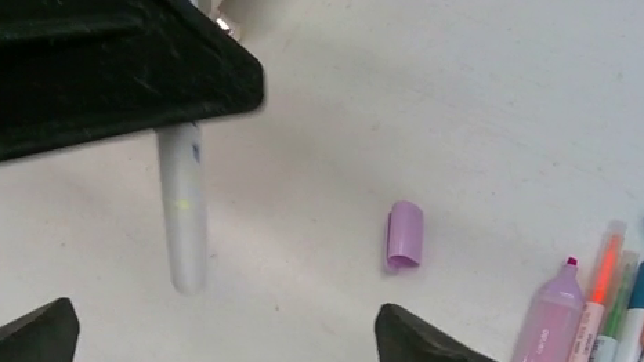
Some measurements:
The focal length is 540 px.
[INFO] measured depth of the small purple block: 0.336 meters
[INFO] the small purple block lateral position vs fingertips: Right 0.103 meters
